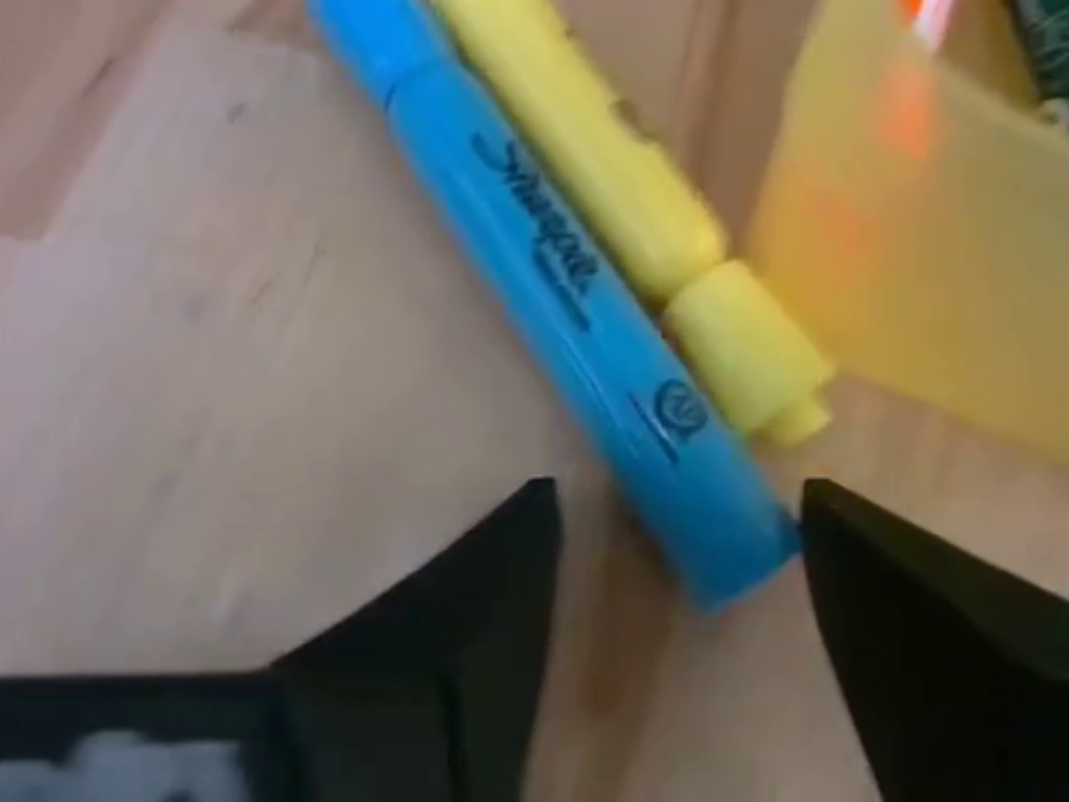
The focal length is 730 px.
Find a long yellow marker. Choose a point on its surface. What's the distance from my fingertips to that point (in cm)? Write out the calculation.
Where the fingertips would meet: at (691, 522), depth ≈ 10.9 cm
Long yellow marker: at (762, 368), depth ≈ 10.6 cm
Ahead = object depth - fingertip depth = 10.6 - 10.9 = -0.3 cm
Right of the fingertips ≈ 1.0 cm
Down from the fingertips ≈ -2.3 cm
Total distance = √(ahead² + right² + down²) = √((-0.3)² + 1.0² + (-2.3)²) = 2.5 cm
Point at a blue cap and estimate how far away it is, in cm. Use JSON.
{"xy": [386, 34], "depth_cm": 11.2}
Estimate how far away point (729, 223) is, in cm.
13.1
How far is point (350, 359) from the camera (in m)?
0.115
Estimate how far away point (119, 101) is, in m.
0.123
